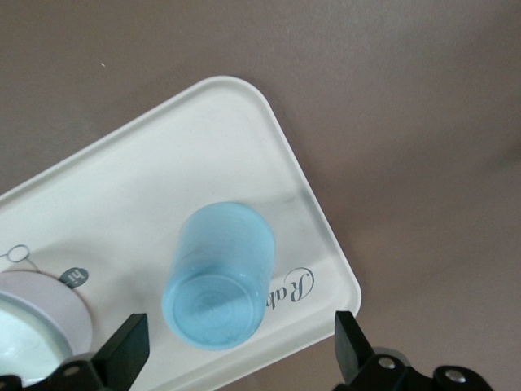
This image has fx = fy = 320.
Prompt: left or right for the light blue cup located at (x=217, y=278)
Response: Left

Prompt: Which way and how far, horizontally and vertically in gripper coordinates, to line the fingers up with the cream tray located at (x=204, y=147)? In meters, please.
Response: Left: 0.032 meters; up: 0.093 meters

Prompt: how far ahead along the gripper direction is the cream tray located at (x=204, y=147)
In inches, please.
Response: 2.8 inches

